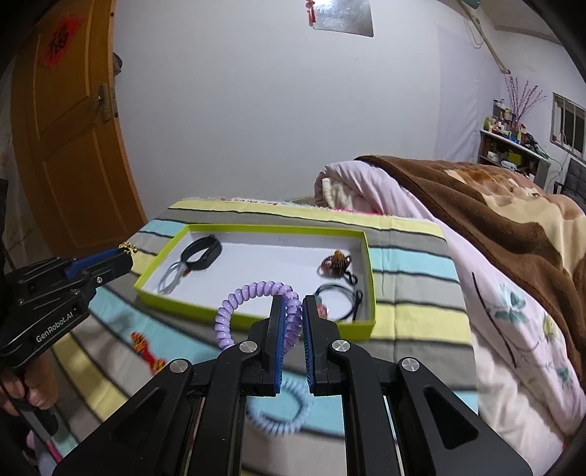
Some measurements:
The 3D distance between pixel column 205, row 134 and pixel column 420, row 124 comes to 1435 millimetres.
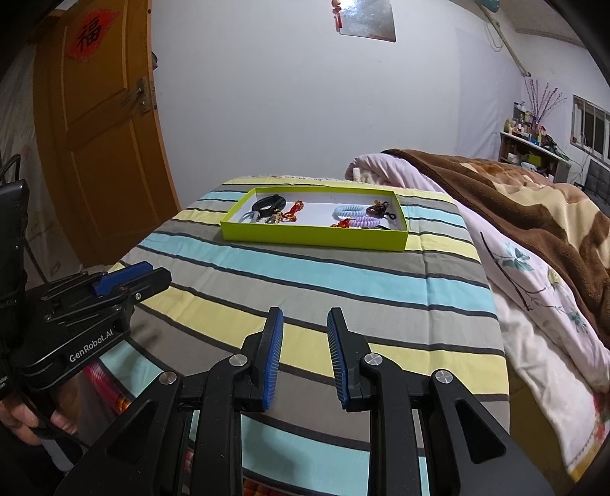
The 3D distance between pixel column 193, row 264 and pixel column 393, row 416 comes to 328 millimetres.
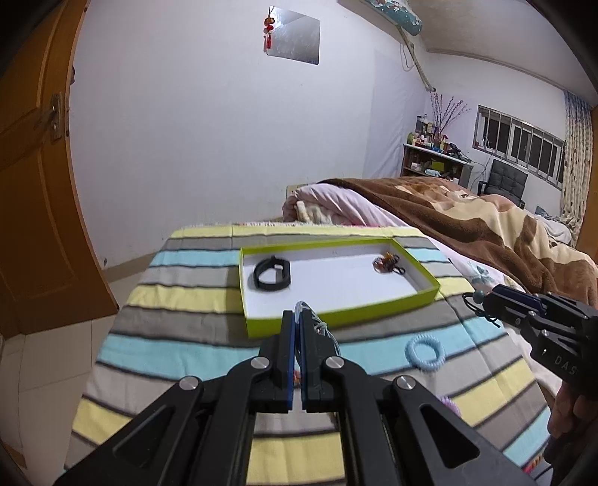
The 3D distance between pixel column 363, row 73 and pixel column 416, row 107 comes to 1016 millimetres.
